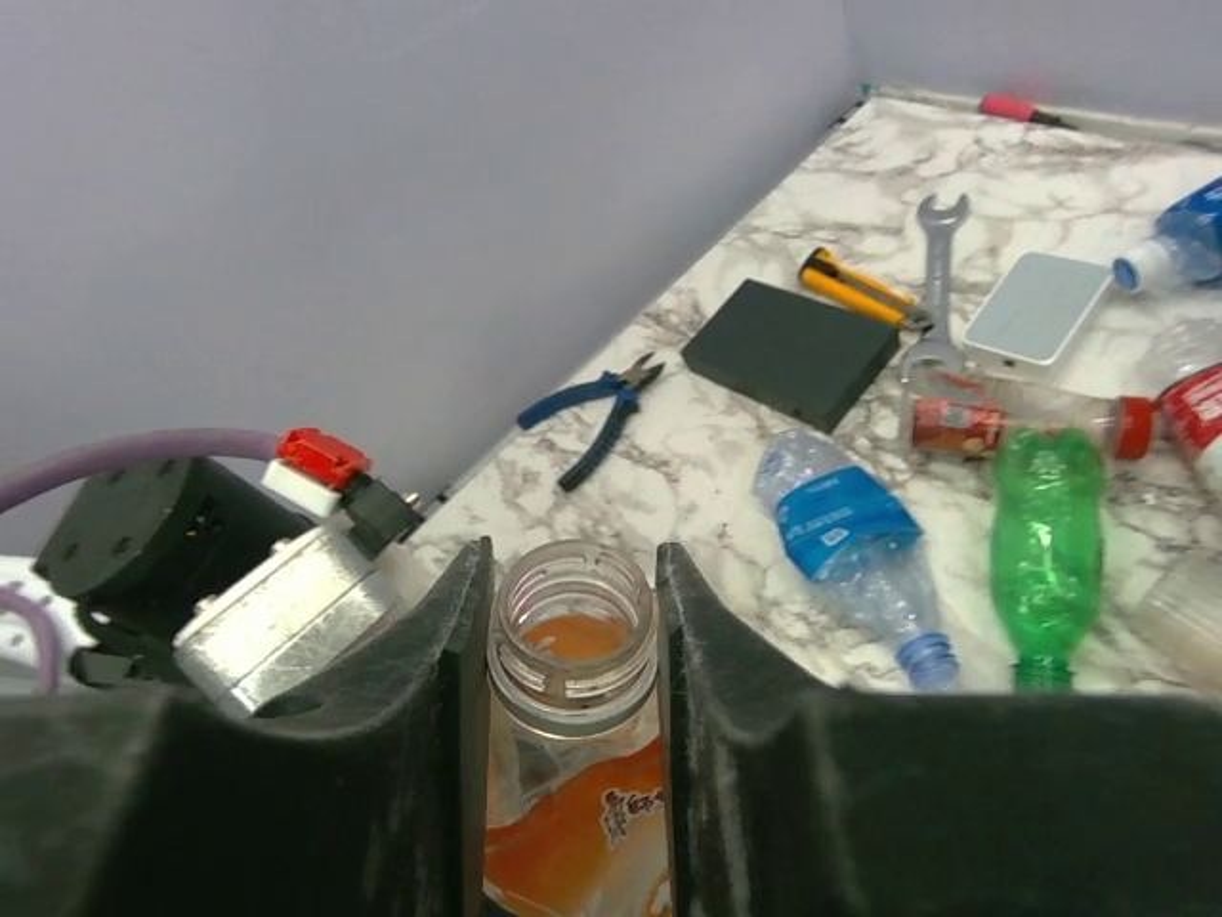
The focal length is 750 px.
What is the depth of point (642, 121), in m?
0.717
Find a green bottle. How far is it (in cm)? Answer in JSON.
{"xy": [1045, 577], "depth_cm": 41.4}
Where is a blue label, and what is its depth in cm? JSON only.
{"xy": [842, 507], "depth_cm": 51.0}
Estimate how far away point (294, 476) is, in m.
0.170
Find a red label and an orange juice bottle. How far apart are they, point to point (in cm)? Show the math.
Red label: pixel (1190, 402), depth ≈ 44.2 cm
Orange juice bottle: pixel (575, 841), depth ≈ 13.5 cm
Gap across the image ≈ 36.6 cm
Depth gap = 44.2 - 13.5 = 30.7 cm
Distance = √(gap across the image² + depth gap²) = √(36.6² + 30.7²) = 47.8 cm
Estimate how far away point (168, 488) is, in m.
0.215
